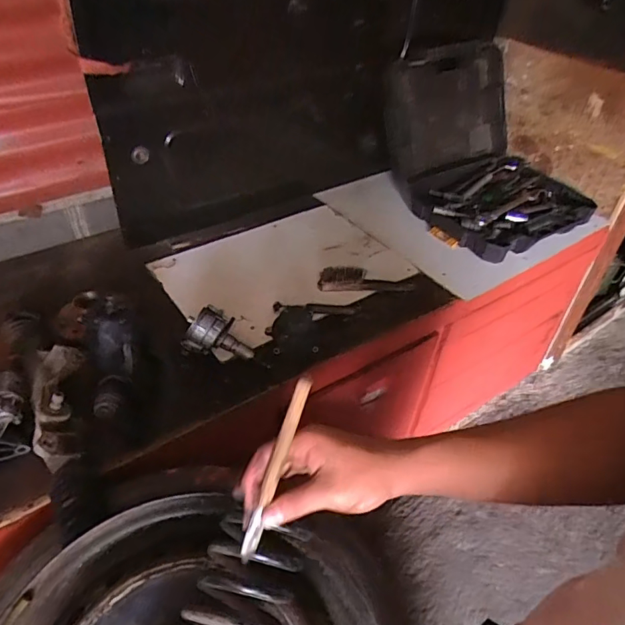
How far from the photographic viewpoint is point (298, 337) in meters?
0.926

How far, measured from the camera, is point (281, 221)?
1254 mm

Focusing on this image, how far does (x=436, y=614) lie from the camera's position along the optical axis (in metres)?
1.220

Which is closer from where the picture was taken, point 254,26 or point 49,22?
point 49,22

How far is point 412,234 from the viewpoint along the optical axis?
1.250 m

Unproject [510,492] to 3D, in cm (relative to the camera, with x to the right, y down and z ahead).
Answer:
(16.0, 14.5, 38.7)

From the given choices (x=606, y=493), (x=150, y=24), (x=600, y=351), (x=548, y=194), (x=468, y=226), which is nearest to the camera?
(x=606, y=493)

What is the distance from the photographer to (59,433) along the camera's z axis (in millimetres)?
678

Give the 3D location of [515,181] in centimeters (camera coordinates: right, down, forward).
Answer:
(57.6, -37.1, 136.1)

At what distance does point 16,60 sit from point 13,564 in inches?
31.51

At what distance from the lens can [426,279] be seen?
1099 mm

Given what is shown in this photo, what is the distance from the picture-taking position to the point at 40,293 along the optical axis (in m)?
1.035

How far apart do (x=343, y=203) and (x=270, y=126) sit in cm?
29.0

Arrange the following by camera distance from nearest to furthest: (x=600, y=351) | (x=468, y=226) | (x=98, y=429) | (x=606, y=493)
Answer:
(x=606, y=493) → (x=98, y=429) → (x=468, y=226) → (x=600, y=351)

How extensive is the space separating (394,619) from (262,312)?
849 millimetres

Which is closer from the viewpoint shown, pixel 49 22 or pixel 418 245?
pixel 49 22

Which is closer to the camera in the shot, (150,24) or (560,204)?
(150,24)

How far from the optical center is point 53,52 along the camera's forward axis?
32.79 inches

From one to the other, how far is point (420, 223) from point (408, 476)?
1.000 m

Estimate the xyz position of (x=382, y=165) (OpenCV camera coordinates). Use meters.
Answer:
(0.215, -0.449, 1.467)

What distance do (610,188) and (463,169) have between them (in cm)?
38.6

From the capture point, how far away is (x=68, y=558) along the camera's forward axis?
494 mm

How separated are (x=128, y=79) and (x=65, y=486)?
69.0 cm
